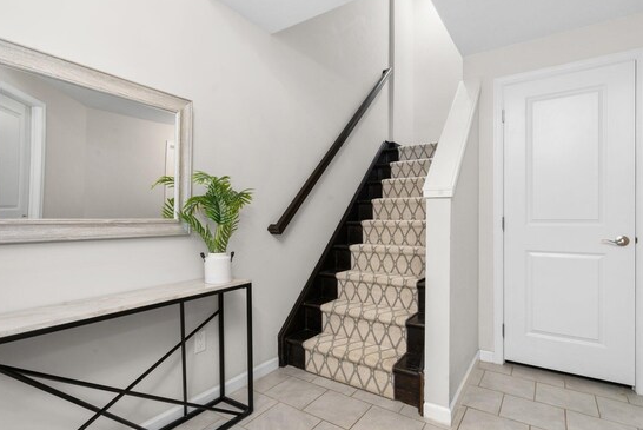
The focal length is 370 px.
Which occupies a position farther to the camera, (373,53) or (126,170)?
(373,53)

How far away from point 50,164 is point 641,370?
3.26 m

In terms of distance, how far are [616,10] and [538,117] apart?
68cm

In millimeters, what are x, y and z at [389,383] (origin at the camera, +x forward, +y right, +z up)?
(2121, 383, -959)

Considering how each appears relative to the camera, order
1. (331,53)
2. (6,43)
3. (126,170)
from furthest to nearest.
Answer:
(331,53)
(126,170)
(6,43)

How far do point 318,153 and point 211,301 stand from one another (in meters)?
1.45

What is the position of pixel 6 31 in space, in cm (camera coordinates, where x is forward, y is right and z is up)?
(128, -111, 65)

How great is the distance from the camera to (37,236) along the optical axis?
4.44 ft

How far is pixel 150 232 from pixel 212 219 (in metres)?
0.31

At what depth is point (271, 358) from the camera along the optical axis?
2.49 m

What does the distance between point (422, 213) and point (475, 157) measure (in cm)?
69

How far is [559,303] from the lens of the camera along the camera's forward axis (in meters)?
2.53

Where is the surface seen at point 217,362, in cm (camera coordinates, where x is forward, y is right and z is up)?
(211, -60, -85)

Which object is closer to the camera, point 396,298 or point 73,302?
point 73,302

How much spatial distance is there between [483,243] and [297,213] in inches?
54.4

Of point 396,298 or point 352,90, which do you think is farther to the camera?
point 352,90

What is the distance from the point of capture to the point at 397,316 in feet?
7.83

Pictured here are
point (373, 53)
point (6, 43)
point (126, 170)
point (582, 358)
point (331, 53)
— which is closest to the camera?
point (6, 43)

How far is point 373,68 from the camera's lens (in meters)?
3.90

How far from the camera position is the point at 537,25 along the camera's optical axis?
2.45 meters

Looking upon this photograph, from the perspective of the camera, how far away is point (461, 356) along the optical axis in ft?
7.22

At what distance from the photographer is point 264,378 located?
2.37m

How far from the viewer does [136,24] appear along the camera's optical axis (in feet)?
5.51
